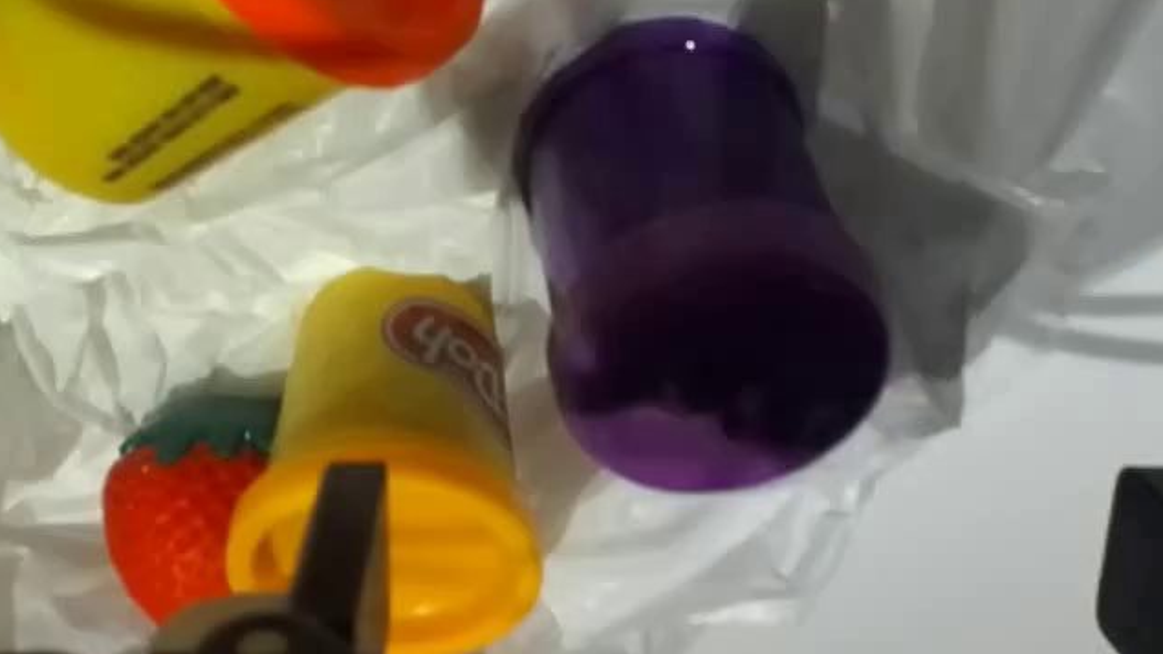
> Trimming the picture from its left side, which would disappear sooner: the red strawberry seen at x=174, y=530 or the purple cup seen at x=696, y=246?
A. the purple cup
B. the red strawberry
B
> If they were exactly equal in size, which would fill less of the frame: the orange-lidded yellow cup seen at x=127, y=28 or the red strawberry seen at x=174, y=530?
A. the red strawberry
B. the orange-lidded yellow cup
A
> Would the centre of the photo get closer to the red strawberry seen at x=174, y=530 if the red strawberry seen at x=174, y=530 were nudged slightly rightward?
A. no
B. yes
B
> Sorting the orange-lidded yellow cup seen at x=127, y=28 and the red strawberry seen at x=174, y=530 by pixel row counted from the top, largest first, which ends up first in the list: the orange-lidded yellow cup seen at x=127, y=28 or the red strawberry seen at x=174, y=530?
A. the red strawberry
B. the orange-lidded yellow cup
A
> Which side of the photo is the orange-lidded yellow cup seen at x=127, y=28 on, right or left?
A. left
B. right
A
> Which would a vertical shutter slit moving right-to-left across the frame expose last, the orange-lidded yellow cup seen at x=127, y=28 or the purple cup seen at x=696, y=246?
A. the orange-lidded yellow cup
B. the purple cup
A
